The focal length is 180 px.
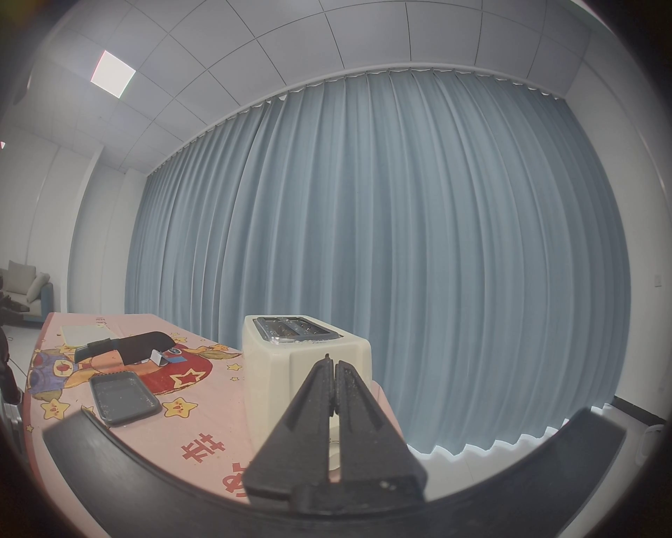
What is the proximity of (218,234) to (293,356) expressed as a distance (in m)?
1.484

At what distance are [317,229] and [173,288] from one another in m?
1.623

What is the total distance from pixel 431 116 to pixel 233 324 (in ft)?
6.397

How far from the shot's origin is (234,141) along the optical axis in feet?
4.670

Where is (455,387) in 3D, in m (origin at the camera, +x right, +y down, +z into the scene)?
(0.612, 0.607, 0.721)

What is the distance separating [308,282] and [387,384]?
0.695 meters

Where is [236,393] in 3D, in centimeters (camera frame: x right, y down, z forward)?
(-19.1, 24.0, 28.1)

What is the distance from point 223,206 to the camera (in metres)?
1.306

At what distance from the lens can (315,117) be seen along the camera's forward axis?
118.2 cm

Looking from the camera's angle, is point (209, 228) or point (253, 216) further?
point (209, 228)

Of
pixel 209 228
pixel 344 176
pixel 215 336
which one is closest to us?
pixel 344 176

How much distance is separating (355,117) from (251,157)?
886 millimetres

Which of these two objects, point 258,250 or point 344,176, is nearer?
point 344,176

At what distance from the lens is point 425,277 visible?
0.850 m

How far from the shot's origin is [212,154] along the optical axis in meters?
1.538

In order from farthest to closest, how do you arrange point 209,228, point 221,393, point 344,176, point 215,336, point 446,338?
1. point 209,228
2. point 215,336
3. point 344,176
4. point 446,338
5. point 221,393

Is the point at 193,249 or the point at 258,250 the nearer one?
the point at 258,250

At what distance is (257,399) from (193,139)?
10.491ft

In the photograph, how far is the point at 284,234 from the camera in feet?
3.589

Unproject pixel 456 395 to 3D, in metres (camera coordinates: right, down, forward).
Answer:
(0.627, 0.655, 0.710)

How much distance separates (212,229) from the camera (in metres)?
1.299

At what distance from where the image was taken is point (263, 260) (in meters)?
1.167

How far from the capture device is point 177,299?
4.617 feet
